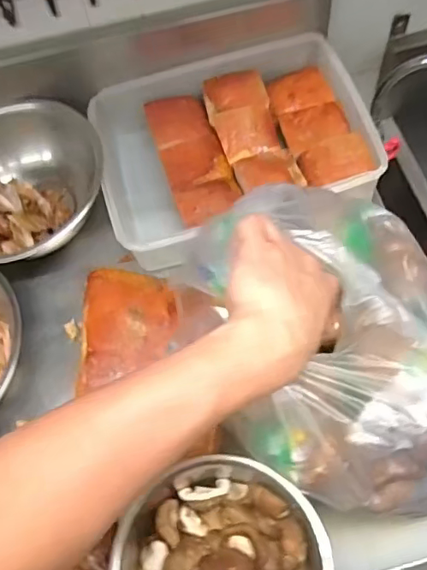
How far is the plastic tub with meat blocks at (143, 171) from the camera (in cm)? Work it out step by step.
Endpoints: (101, 190), (365, 103)
Physical size ≈ 37.4 cm
Size in the image = √((365 − 101)² + (190 − 103)²) = 278 px
Focal length ≈ 550 px
Distance = focal length × physical size ÷ size in the image = 550 × 37.4 ÷ 278 = 74.0 cm
